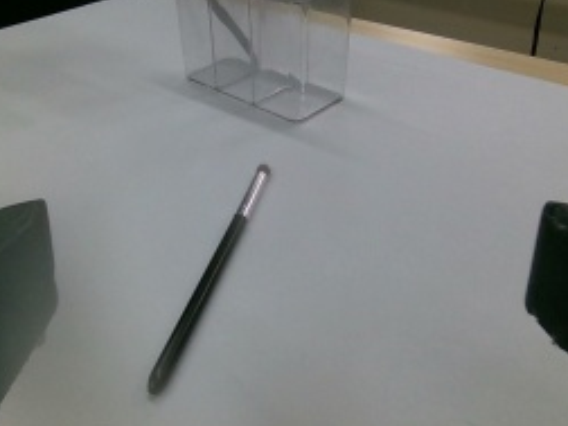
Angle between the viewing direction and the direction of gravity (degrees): 51
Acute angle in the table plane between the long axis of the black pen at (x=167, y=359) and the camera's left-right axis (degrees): 63
